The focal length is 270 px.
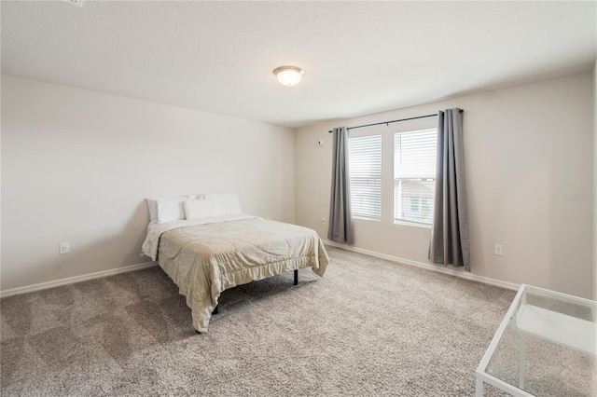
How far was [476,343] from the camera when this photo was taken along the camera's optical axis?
6.47ft

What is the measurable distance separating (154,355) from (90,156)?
2.56 metres

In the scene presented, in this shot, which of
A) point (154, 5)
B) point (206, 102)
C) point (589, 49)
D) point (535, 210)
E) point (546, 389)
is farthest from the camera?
point (206, 102)

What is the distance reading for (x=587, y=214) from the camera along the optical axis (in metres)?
2.55

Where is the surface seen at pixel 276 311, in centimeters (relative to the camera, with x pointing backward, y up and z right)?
(-245, -102, -20)

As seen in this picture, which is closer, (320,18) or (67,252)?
(320,18)

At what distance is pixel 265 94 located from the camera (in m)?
3.29

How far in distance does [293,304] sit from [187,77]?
2.50m

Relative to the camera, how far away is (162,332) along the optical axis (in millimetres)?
2109

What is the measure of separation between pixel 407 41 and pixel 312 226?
3603 mm

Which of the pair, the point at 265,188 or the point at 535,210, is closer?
the point at 535,210

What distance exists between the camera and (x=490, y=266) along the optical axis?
10.3 feet

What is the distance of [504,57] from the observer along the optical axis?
89.5 inches

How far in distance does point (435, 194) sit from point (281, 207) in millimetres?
2789

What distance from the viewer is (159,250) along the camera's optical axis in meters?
2.99

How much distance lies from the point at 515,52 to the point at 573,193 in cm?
151

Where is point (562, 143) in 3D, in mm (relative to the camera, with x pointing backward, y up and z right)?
(-2660, 545, 2586)

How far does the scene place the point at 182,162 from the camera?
156 inches

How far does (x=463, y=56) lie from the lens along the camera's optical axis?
226 centimetres

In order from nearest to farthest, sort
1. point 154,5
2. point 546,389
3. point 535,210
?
point 546,389 → point 154,5 → point 535,210

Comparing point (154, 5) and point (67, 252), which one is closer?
point (154, 5)

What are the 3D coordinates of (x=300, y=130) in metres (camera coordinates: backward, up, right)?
(-5.30, 1.34, 0.05)

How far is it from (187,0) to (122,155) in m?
2.50
